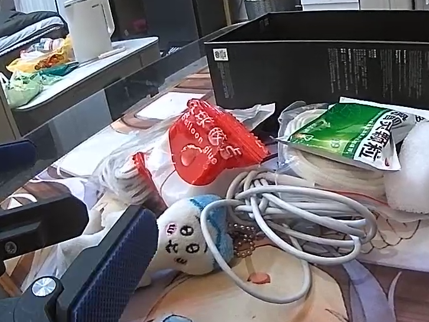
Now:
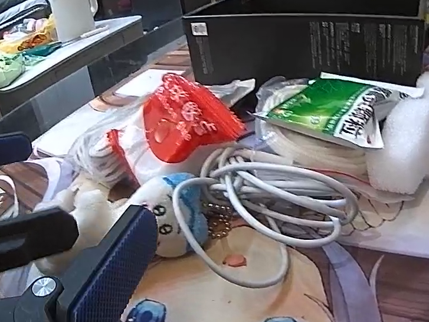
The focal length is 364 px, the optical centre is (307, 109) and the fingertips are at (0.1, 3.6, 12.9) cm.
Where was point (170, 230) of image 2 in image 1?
[197, 249]
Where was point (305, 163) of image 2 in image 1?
[326, 185]
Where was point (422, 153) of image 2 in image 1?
out of view
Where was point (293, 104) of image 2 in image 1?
[313, 128]
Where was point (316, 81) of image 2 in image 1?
[335, 105]
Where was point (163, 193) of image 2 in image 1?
[190, 214]
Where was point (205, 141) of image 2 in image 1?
[230, 165]
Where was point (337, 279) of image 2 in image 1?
[357, 295]
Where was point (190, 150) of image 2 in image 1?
[216, 173]
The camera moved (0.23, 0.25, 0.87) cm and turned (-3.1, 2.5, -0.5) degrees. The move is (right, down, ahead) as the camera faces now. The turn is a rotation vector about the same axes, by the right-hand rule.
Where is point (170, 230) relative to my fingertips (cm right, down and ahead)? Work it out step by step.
In image 1: (197, 249)
Lens distortion: too large to triangulate
Depth by eye ≈ 14.4 cm
Right of the camera ≈ -6.0 cm
Down from the camera ≈ 5.3 cm
Offset = (right, down, depth) - fingertips = (-6.0, 5.3, 14.4) - (0.1, 3.6, 12.9) = (-6.1, 1.7, 1.5) cm
Between the fingers? no
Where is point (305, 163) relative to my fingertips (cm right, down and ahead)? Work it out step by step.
In image 1: (326, 185)
Lens distortion: small
Corrected for the turn = (326, 185) rotated by (3.1, -2.5, 0.5) degrees = (309, 165)
Disparity in x = 309 - 305 = 4 px, too small to triangulate
Depth by eye ≈ 17.3 cm
Right of the camera = (x - centre x) · depth / focal length = (305 - 307) · 17.3 / 364 = -0.1 cm
Down from the camera = (y - centre y) · depth / focal length = (163 - 109) · 17.3 / 364 = 2.6 cm
Offset = (right, down, depth) - fingertips = (-0.1, 2.6, 17.3) - (0.1, 3.6, 12.9) = (-0.2, -1.0, 4.4) cm
Between the fingers? no
